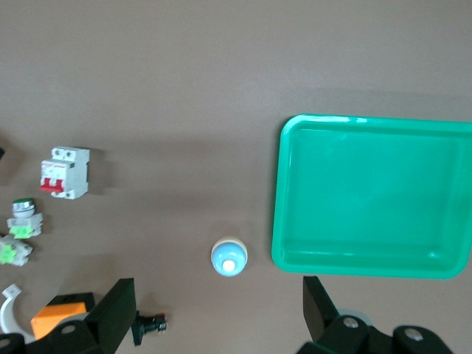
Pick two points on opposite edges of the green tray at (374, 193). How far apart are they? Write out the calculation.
Real size ≈ 26.4 cm
Edges: (370, 275), (378, 118)
Apparent size = sqrt((378 - 370)^2 + (275 - 118)^2) = 157 px
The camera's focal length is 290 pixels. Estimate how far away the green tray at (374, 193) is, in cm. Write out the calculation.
Depth = focal length * real size / apparent size = 290 * 26.4 / 157 = 48.8 cm
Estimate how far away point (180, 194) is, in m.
0.49
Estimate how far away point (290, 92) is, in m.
0.45
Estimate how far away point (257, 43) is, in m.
0.44
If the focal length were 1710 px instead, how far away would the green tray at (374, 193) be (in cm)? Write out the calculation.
Depth = focal length * real size / apparent size = 1710 * 26.4 / 157 = 287.5 cm
